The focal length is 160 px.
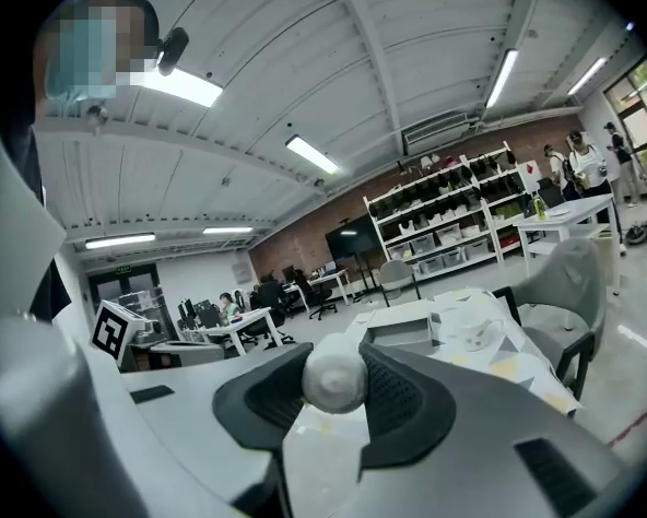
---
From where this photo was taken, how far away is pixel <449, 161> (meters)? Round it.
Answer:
2.3 m.
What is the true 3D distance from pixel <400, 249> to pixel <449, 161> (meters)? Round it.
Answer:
2.0 m.
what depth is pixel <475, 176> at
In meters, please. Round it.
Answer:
2.1 m.
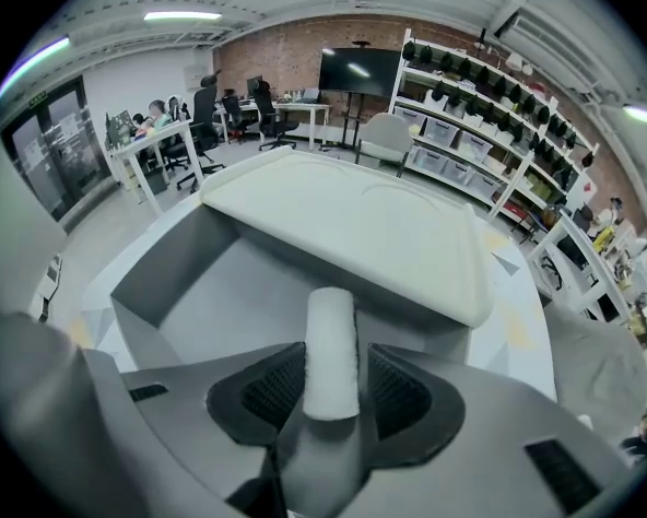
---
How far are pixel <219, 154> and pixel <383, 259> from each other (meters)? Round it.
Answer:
3.7 m.
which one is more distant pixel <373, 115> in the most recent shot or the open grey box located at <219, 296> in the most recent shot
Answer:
Pixel <373, 115> in the most recent shot.
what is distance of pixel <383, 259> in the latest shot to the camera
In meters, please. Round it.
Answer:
0.1 m.
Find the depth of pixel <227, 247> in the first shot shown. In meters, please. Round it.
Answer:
5.1 m.
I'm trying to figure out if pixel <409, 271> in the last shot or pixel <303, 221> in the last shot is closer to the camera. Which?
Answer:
Pixel <409, 271> in the last shot.
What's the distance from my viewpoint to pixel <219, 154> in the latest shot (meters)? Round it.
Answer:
2.6 m.
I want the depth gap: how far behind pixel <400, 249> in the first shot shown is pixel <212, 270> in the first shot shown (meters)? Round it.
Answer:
1.9 m.
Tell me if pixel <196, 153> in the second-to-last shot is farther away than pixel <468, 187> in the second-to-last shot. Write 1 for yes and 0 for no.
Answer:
0
